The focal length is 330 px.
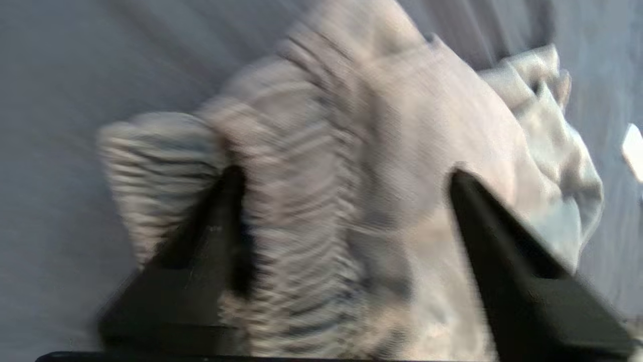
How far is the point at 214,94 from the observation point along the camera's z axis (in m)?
0.144

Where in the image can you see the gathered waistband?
(301, 210)
